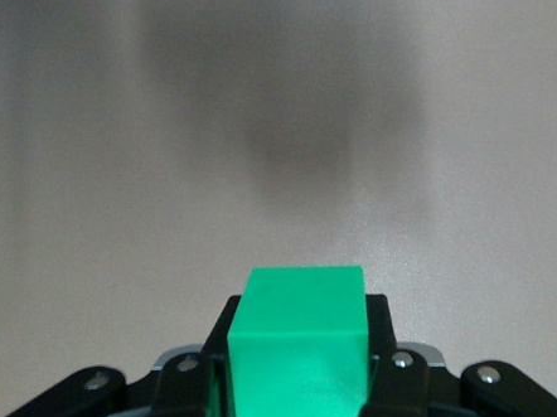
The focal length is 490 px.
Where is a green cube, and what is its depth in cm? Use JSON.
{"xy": [306, 337], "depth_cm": 11.7}
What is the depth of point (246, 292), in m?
0.14
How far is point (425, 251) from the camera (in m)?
0.25
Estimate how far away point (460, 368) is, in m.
0.25
